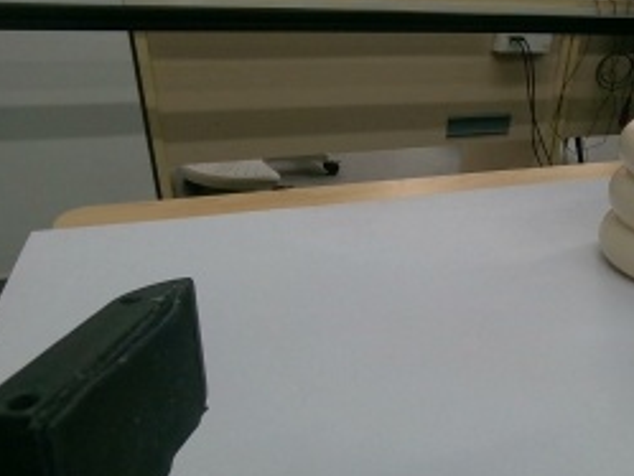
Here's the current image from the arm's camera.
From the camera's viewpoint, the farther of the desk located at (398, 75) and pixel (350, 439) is the desk located at (398, 75).
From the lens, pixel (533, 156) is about 6 ft away.
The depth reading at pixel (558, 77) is 5 ft.
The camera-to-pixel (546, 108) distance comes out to 5 ft.
